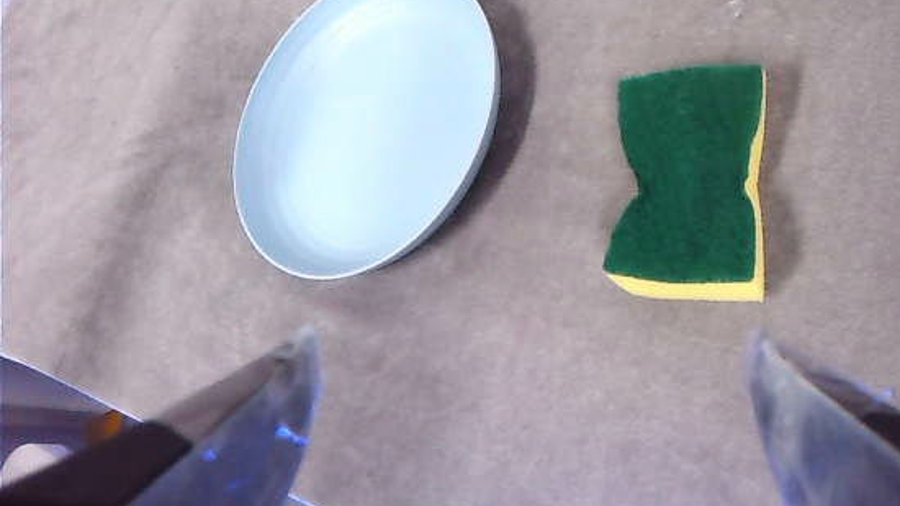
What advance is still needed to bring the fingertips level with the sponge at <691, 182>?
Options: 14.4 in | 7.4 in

7.4 in

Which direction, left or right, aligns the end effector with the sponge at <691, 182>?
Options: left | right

right

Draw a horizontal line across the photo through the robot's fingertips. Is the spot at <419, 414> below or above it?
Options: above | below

below

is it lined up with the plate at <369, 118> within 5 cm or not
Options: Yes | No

No

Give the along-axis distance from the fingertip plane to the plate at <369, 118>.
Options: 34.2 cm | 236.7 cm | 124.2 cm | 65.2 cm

34.2 cm

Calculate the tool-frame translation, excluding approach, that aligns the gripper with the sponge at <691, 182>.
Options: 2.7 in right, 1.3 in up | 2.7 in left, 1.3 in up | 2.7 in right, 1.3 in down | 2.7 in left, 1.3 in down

2.7 in right, 1.3 in down

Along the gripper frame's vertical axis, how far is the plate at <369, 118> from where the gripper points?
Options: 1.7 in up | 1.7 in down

1.7 in down

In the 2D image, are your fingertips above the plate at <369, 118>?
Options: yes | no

no

